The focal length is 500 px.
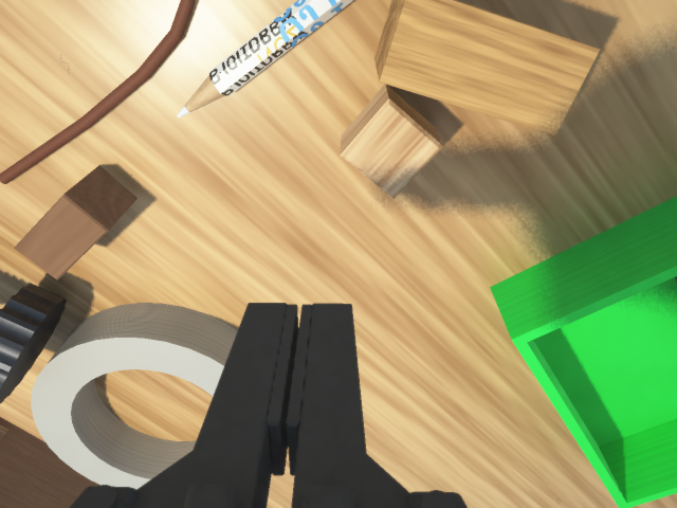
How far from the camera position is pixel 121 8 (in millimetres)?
164

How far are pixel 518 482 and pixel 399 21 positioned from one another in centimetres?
25.9

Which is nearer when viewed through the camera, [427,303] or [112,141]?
[112,141]

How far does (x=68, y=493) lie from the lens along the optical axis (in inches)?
70.85

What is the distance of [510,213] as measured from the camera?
198 millimetres

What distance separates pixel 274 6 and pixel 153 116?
0.193 feet

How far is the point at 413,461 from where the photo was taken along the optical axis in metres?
0.276

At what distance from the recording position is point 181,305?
226mm

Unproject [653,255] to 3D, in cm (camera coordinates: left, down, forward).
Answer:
(-11.2, 0.1, 17.7)

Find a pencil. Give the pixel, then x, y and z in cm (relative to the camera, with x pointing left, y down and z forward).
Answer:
(263, 50), at (2.4, -6.6, 16.1)

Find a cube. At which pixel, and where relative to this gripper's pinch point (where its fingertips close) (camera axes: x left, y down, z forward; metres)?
(389, 142), offset (-0.025, -0.053, 0.046)

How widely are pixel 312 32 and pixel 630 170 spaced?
128 mm

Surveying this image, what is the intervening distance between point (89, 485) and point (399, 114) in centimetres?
204.2

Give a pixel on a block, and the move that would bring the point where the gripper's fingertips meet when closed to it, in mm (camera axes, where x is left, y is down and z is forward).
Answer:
(482, 61), offset (-47, -68, 19)

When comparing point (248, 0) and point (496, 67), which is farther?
point (248, 0)

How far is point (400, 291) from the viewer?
21.9 cm

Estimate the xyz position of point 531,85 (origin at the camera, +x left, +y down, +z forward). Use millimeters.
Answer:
(-53, -46, 136)

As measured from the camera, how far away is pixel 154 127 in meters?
0.184

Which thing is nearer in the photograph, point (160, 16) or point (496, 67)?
point (496, 67)

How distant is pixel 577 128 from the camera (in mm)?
180
